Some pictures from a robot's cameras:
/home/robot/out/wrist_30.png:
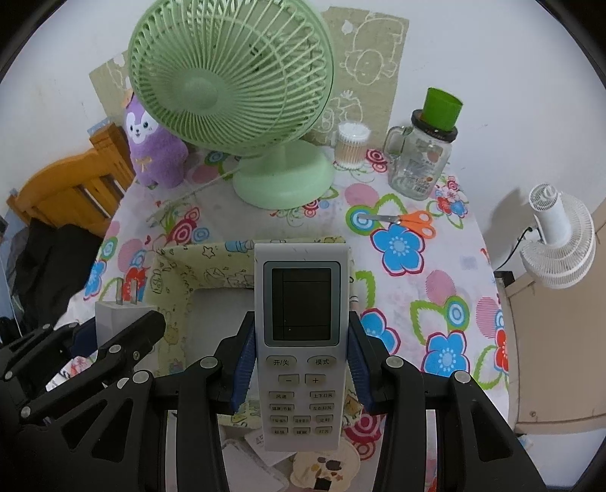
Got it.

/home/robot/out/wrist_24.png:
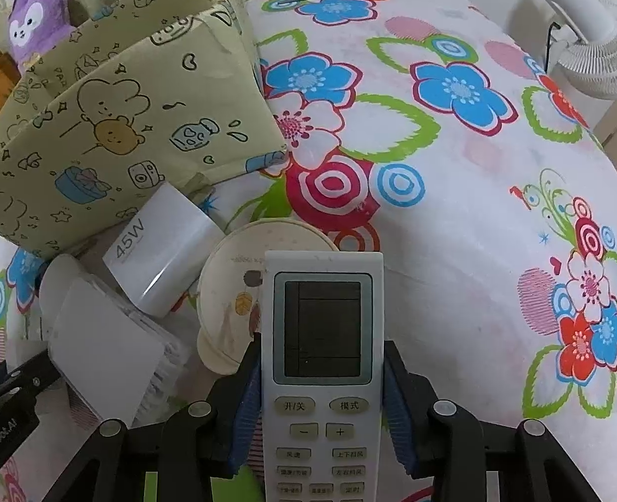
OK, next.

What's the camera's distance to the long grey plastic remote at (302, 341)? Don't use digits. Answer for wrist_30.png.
ten centimetres

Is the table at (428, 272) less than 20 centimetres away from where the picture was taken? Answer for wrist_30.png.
no

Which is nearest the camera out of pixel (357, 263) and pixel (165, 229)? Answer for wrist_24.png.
pixel (357, 263)

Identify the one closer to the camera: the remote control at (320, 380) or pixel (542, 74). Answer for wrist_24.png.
the remote control at (320, 380)

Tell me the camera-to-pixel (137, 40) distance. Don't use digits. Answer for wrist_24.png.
eighteen centimetres

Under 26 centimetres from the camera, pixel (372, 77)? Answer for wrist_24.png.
yes

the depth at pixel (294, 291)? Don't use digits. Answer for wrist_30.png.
ten centimetres

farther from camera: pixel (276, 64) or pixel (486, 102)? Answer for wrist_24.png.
pixel (276, 64)

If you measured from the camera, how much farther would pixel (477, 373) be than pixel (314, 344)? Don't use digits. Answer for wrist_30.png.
twelve centimetres

